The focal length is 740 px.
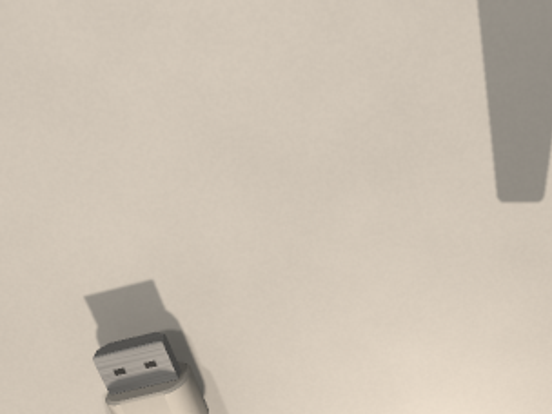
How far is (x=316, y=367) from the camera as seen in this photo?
147 mm

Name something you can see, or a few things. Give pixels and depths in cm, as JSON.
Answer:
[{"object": "plug", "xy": [153, 396], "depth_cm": 14.0}]

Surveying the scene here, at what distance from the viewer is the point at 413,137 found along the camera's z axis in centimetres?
12.7

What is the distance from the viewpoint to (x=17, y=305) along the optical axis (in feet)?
0.482

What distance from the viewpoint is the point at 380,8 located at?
0.392 feet

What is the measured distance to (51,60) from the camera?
128mm

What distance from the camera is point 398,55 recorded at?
0.122 metres

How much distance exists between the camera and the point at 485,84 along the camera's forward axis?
122 mm

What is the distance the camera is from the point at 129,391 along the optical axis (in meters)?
0.143

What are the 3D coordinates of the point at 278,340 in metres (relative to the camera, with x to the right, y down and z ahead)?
(0.001, 0.026, 0.145)
